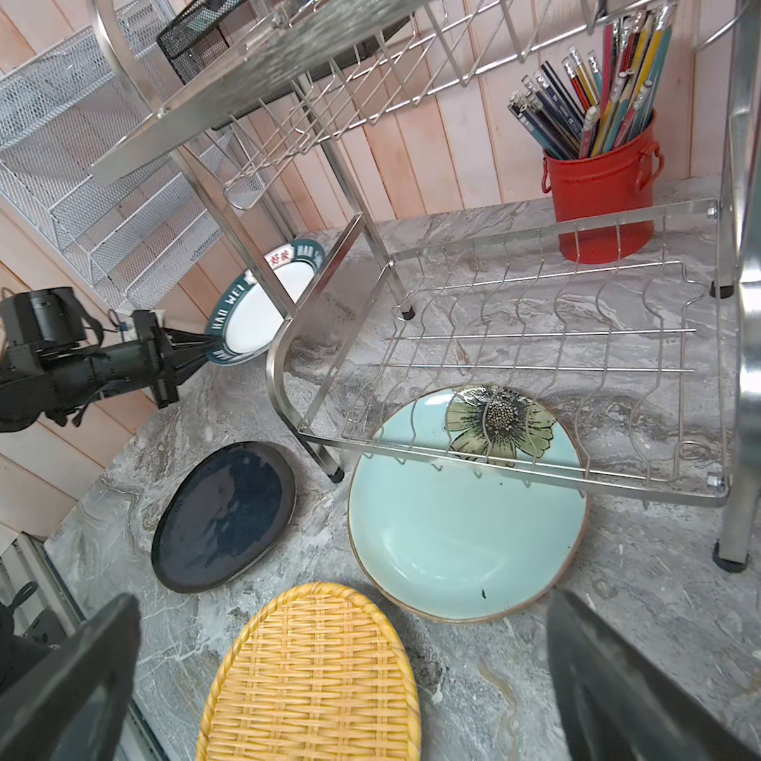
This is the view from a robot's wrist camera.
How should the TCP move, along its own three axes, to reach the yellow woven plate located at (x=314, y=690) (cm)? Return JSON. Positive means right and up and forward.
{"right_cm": -1.8, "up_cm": -25.4, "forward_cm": 12.2}

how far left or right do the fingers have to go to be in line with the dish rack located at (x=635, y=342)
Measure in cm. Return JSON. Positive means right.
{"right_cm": 27.0}

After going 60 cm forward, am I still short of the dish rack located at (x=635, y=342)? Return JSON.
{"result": false}

